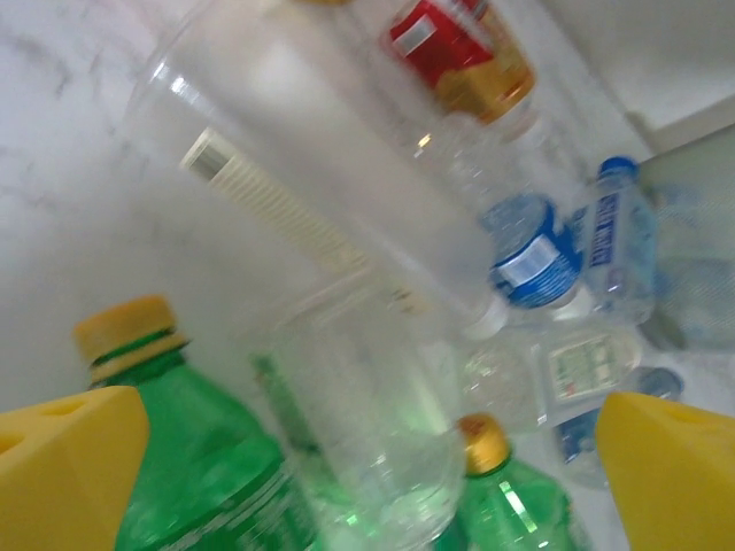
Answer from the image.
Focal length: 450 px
### What left/right and up/down correction puts the red-and-gold labelled bottle at <455, 43> dead ahead of the jaws in centimetres?
right: 4.9cm / up: 6.1cm

### What's the depth of the blue cap at <616, 163> in this frame in centimetres?
40.9cm

### sideways move needed to align with the blue cap at <616, 163> in centimetres?
right: 22.2cm

### Tell me whether the jaws would still fall short of the red-and-gold labelled bottle at <455, 43> once pushed 34cm along their axis. Answer yes or no.
no

